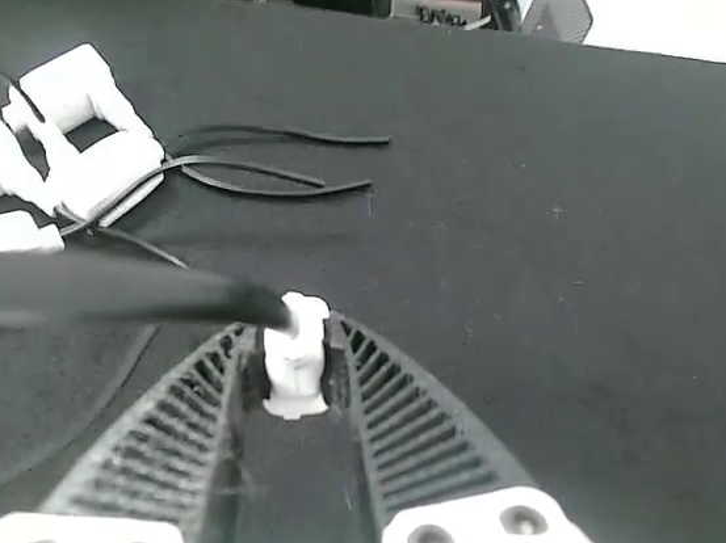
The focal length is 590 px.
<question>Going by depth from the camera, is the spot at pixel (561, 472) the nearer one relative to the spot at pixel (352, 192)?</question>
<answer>Yes.</answer>
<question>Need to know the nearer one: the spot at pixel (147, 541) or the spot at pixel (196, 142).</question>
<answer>The spot at pixel (147, 541).</answer>
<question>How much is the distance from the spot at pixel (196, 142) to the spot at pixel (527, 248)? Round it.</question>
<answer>18 cm.</answer>
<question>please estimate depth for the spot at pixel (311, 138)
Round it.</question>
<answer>33 cm.</answer>
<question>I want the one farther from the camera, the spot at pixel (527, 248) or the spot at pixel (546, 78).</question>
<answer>The spot at pixel (546, 78).</answer>
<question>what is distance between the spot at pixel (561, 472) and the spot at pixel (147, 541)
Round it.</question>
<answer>20 cm.</answer>
